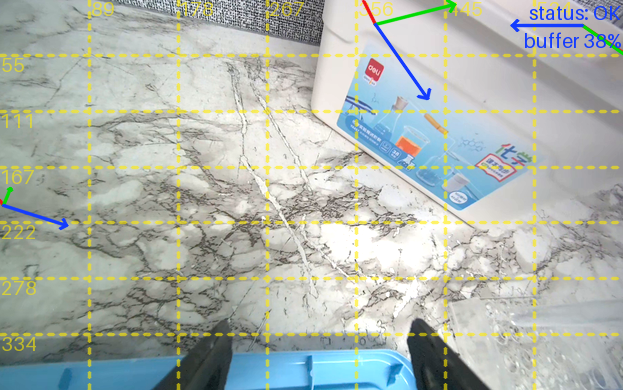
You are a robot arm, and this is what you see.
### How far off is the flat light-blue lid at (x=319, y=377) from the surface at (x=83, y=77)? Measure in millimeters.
356mm

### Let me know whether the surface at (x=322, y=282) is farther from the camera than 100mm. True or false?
true

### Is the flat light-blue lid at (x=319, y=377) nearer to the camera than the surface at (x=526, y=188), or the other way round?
The flat light-blue lid at (x=319, y=377) is closer to the camera.

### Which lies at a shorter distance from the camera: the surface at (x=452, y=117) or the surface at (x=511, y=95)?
The surface at (x=511, y=95), I think.

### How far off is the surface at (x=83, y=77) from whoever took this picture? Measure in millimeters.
The depth is 255mm.

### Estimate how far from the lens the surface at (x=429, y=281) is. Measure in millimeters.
Somewhere near 233mm.

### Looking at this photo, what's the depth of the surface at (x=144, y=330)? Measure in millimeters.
That's 161mm.

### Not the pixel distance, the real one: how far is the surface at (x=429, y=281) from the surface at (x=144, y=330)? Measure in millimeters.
Around 251mm.

